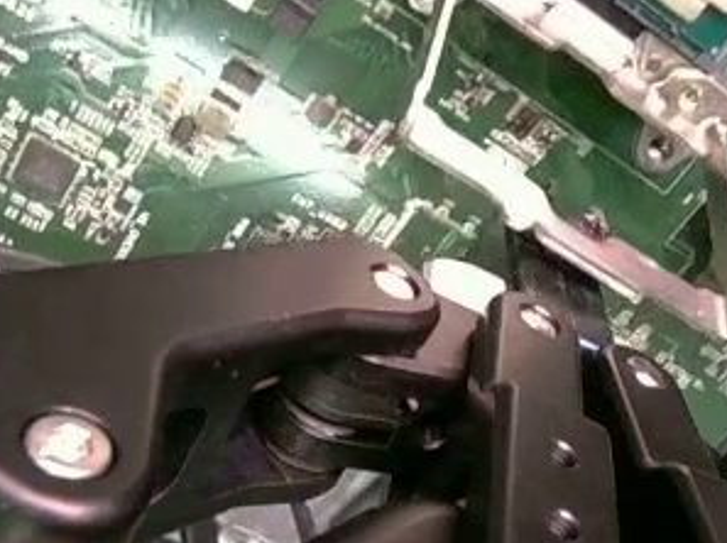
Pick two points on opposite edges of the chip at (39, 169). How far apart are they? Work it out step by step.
Actual span: about 1.1 cm
Edge pixels: (17, 158), (70, 184)
Span in pixels = sqrt((70 - 17)^2 + (184 - 158)^2) = 59 px
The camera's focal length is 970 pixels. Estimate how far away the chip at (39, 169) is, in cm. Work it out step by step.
Depth = focal length * actual span / span in pixels = 970 * 1.1 / 59 = 18.1 cm
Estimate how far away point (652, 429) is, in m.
0.118
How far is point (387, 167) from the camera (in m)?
0.198
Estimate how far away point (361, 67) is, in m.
0.188
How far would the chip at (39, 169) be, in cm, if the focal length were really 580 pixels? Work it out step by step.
Depth = focal length * actual span / span in pixels = 580 * 1.1 / 59 = 10.8 cm
